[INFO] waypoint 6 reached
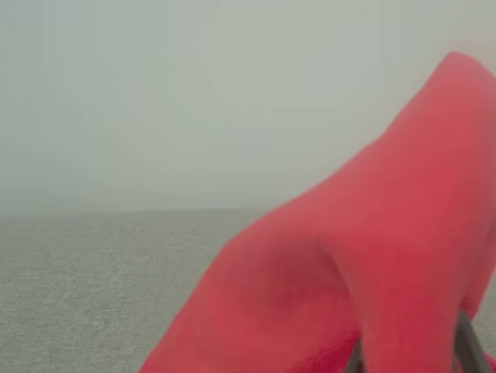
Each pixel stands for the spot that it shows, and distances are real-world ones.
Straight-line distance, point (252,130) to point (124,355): 27.9 cm.
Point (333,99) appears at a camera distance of 49.2 cm.
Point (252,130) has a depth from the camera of 53.9 cm.
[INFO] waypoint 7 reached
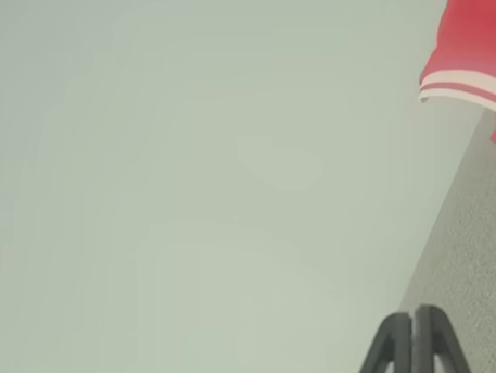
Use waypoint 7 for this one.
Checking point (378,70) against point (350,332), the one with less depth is point (378,70).
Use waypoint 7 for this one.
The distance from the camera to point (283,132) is 66.7 cm.
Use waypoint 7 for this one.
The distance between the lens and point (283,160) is 67.9 cm.
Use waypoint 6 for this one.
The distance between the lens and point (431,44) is 43.3 cm.
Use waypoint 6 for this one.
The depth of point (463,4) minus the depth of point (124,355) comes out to 9.9 cm.
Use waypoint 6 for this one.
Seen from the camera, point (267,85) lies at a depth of 50.7 cm.
